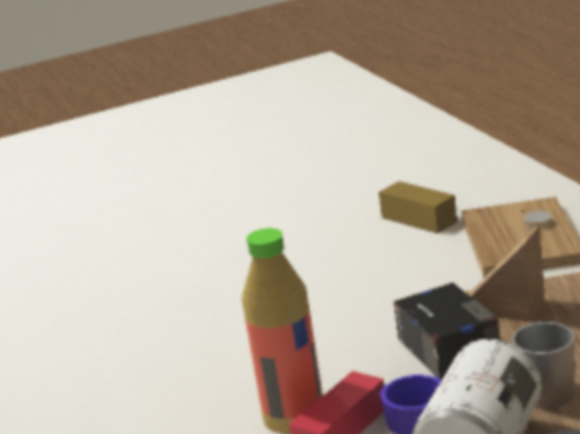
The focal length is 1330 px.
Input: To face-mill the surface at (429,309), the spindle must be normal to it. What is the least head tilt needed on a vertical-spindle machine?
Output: ~0°
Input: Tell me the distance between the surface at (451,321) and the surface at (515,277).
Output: ~3in
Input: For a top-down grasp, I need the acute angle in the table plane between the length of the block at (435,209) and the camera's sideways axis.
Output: ~46°
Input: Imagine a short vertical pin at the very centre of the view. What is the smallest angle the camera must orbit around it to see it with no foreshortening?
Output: ~24°
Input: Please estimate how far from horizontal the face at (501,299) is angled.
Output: ~90°
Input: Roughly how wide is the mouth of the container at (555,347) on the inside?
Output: ~2in
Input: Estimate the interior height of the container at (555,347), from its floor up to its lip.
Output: ~2in
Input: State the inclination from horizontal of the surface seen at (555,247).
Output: ~2°
